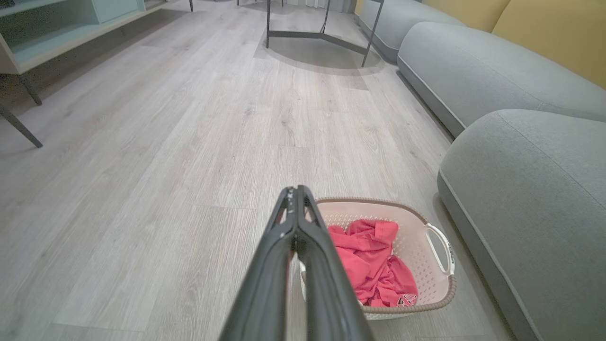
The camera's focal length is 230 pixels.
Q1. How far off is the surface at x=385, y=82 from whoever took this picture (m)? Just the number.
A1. 1.507

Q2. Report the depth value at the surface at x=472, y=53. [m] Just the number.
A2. 0.998

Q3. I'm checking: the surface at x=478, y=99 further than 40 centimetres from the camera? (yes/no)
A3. yes

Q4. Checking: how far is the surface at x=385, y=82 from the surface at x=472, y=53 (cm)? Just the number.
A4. 55.3

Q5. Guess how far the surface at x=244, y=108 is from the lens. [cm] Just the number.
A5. 106.4

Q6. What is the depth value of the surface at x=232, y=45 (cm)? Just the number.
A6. 165.1

